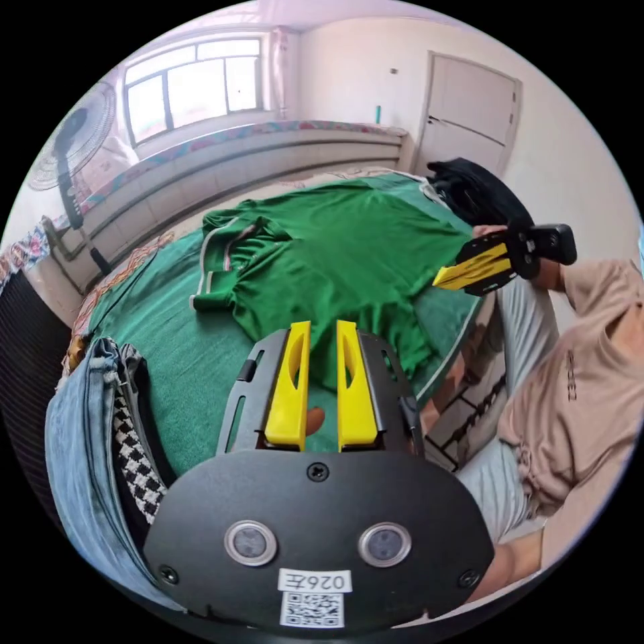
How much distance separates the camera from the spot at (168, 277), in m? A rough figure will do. 0.41 metres
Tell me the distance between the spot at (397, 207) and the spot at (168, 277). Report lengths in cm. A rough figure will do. 78 centimetres
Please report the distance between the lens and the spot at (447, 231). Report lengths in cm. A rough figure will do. 52 centimetres
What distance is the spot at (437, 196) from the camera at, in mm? 706 millimetres
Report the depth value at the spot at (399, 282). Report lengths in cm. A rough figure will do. 38 centimetres
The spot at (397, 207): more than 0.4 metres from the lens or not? Yes
